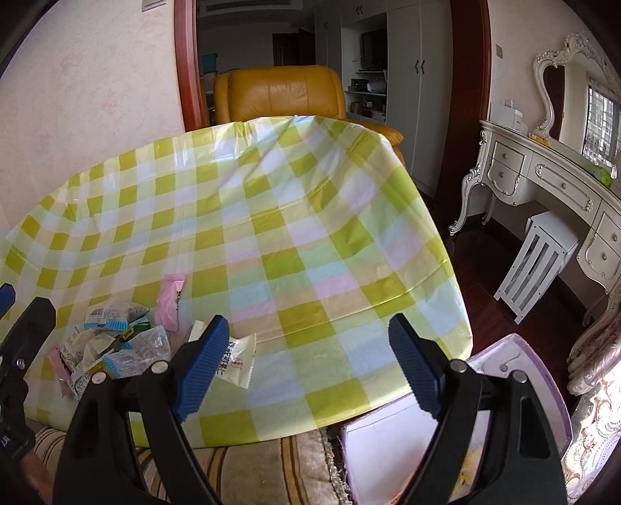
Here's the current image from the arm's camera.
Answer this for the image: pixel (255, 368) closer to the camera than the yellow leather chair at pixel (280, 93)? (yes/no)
Yes
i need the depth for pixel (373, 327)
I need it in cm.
26.7
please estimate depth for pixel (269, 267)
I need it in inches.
13.8
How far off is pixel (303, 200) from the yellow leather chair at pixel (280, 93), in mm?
1106
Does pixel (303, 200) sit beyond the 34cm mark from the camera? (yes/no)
Yes
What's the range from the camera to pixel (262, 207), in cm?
45.4
